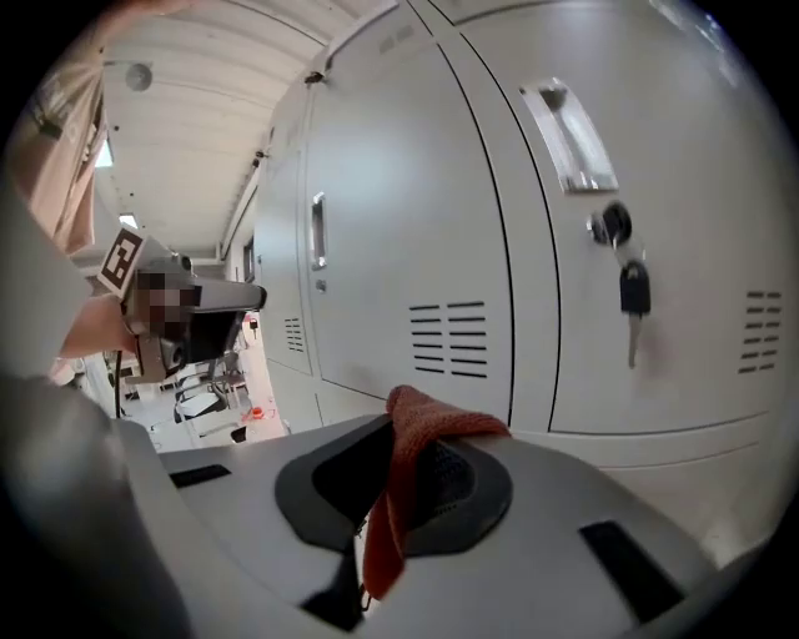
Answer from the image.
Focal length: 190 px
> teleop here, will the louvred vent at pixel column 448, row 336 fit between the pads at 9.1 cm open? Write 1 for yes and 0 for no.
1
